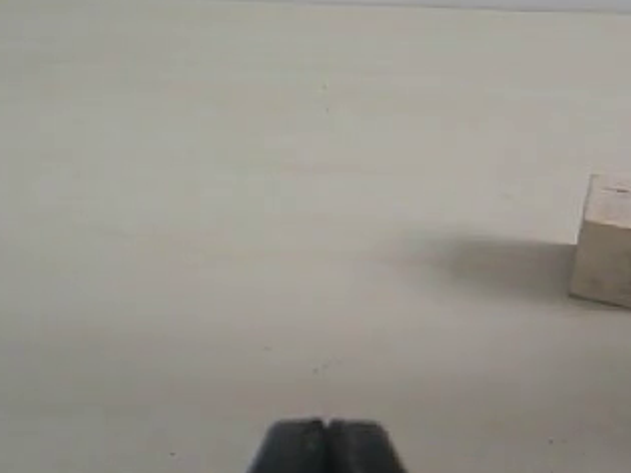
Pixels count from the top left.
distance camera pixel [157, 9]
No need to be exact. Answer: 654 millimetres from the camera.
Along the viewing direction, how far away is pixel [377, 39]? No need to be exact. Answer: Approximately 621 millimetres.
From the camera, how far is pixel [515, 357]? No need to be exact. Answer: Approximately 385 millimetres.
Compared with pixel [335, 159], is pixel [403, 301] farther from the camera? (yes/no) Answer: No.
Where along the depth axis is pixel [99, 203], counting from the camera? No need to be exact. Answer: Maybe 469 millimetres.
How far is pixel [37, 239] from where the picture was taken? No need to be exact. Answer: Depth: 445 millimetres.
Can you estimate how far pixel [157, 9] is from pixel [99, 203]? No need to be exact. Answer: 228 millimetres or so.
